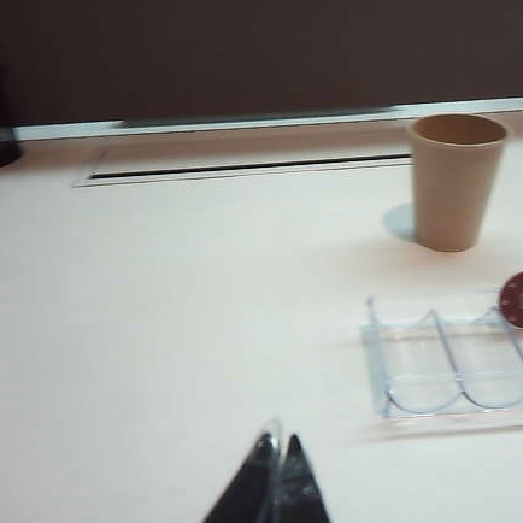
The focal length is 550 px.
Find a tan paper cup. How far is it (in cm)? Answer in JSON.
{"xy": [456, 146], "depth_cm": 38.2}
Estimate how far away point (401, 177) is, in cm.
56.0
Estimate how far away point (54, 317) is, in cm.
37.0
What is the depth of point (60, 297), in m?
0.390
